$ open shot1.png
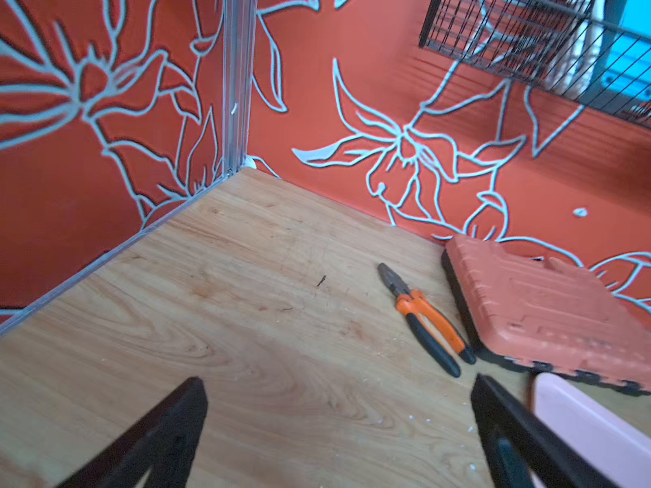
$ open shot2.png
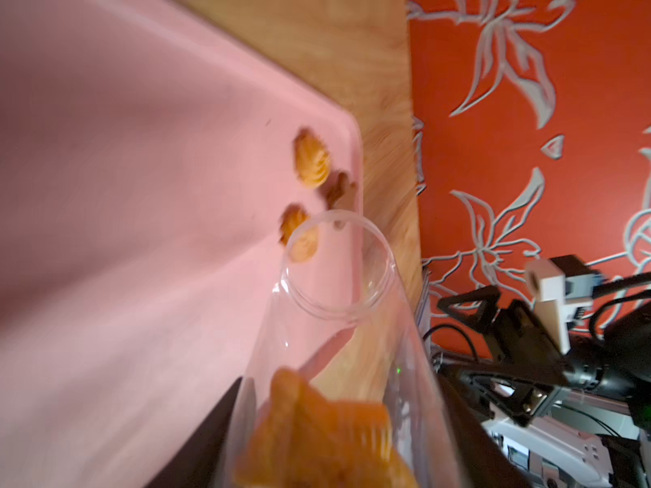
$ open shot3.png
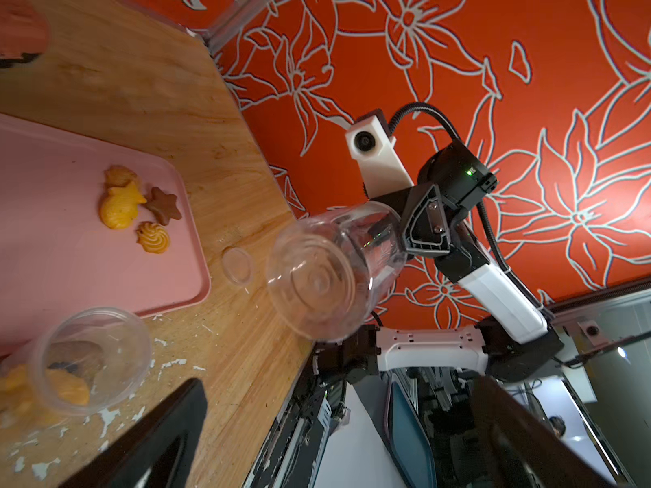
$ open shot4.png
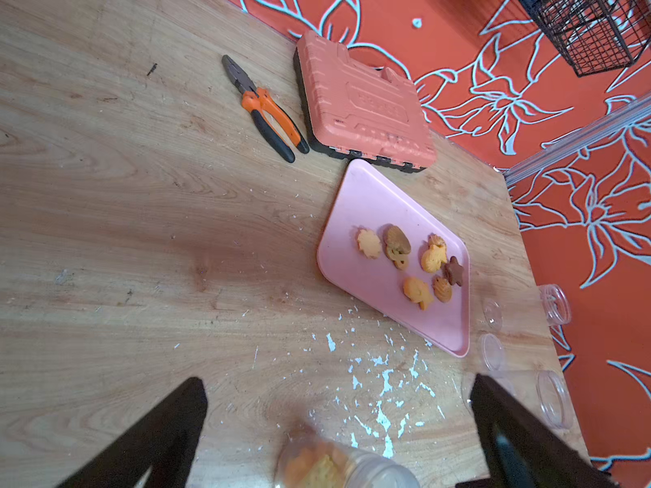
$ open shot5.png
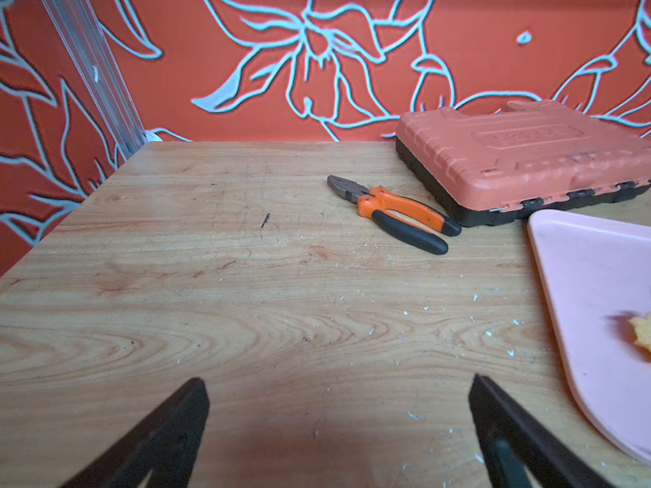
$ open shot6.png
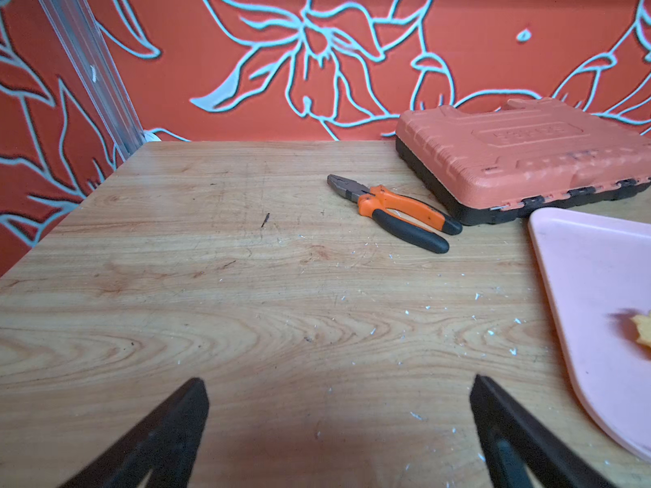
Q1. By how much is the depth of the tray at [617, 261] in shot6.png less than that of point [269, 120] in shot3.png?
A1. 21.0 inches

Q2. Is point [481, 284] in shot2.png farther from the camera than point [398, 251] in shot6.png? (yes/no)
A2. yes

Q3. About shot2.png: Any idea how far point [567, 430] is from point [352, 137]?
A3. around 23.5 inches

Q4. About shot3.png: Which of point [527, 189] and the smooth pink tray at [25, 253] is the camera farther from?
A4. point [527, 189]

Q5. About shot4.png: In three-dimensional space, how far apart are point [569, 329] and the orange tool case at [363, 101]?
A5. around 29.4 inches

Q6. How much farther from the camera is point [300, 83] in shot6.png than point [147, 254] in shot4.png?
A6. 6.0 inches

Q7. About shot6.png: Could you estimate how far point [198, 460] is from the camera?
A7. around 6.4 inches

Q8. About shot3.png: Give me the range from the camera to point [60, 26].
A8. around 15.0 inches

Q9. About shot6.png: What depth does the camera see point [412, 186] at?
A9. around 13.8 inches

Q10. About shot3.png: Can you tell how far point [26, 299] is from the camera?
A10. around 10.2 inches

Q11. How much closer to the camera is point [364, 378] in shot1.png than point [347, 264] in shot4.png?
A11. 3.8 inches

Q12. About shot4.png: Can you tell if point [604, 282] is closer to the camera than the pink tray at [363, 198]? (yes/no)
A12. no

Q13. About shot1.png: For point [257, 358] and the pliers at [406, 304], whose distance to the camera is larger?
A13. the pliers at [406, 304]

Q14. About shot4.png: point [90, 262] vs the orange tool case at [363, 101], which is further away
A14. the orange tool case at [363, 101]

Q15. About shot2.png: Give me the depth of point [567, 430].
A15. around 18.4 inches

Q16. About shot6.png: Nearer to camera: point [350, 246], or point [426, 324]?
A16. point [426, 324]

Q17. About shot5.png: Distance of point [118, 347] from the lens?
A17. around 8.4 inches

